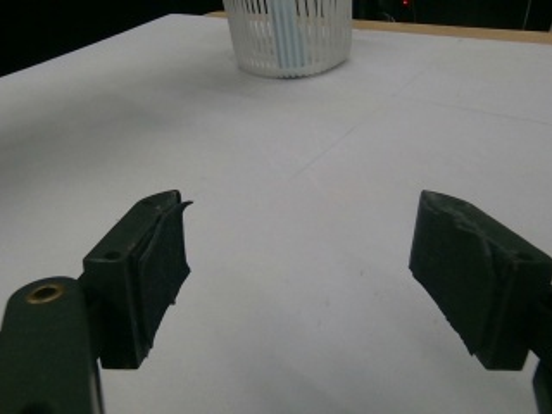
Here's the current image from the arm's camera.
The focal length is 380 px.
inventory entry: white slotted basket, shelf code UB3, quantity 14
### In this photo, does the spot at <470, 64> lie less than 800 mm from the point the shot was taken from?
yes

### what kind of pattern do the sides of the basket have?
the sides have rows of narrow upright slots.

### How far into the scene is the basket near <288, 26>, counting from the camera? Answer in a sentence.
The camera is 323 mm from the basket near <288, 26>.

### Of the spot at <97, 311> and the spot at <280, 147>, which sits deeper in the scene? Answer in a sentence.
It would be the spot at <280, 147>.

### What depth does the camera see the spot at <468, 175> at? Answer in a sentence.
The spot at <468, 175> sits about 217 mm away.

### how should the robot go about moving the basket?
grip it gently and keep it upright so the sides don't bend and anything inside stays put.

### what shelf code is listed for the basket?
the shelf code listed is UB3.

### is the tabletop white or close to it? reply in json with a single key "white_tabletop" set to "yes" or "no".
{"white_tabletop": "yes"}

